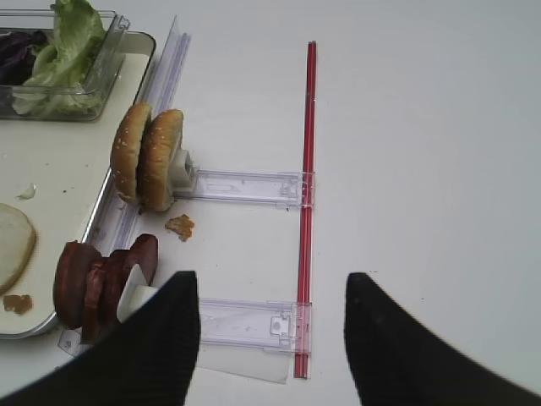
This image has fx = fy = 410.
> How far apart are pixel x=17, y=205 and pixel x=67, y=28 in real space, point to point?
184 millimeters
> I'd like the distance from the camera to pixel x=260, y=258.
347 millimeters
> Of pixel x=172, y=380 and pixel x=67, y=28, which one is farther from the camera?
Pixel x=67, y=28
> depth from camera for pixel x=17, y=205
372 millimeters
> What's the z-distance of pixel x=414, y=195 from the camera?
378 millimeters
> Pixel x=40, y=211 — depth?
368 millimeters
> I want to know how far pixel x=40, y=211 is from pixel x=276, y=257.
213 millimeters
> How far away from the viewer does pixel x=276, y=257 sit?
347 millimeters
